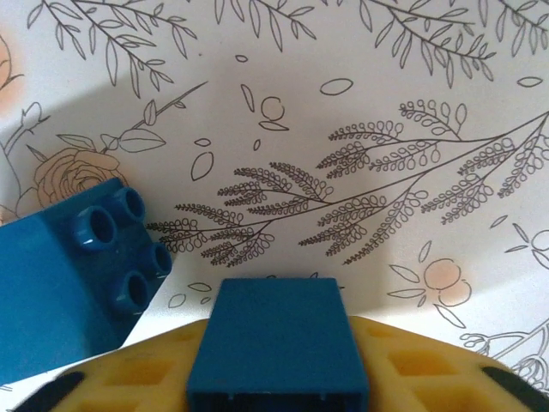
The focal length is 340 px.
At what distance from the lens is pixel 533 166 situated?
88 millimetres

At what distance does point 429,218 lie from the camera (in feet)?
0.302

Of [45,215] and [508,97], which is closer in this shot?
[45,215]

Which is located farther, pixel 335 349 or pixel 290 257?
pixel 290 257

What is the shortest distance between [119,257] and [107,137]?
3.3cm

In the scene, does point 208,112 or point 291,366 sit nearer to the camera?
point 291,366

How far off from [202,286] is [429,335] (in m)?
0.072

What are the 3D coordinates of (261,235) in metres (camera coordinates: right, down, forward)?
(-0.004, 0.008, 0.094)

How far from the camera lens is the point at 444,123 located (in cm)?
8.5

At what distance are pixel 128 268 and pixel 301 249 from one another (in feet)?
0.148

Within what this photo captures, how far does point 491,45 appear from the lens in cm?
7.9

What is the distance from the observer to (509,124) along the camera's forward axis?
0.277ft

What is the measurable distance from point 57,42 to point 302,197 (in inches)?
2.81

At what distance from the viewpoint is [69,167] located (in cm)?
8.9

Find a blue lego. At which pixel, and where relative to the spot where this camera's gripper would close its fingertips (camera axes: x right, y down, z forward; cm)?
[276,342], offset (-0.1, -0.7, -2.4)

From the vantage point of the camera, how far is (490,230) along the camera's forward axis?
9.3cm

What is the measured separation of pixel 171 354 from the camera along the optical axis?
7.0cm

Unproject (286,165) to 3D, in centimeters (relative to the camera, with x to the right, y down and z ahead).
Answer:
(0.2, -1.1, 8.8)
